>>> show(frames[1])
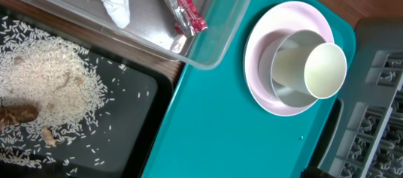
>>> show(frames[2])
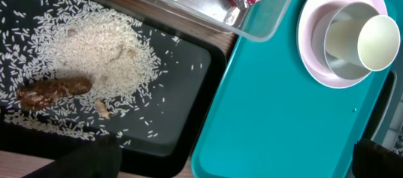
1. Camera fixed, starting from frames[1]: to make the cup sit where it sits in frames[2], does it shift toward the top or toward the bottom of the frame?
toward the top
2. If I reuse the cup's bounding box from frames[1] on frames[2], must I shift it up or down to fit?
up
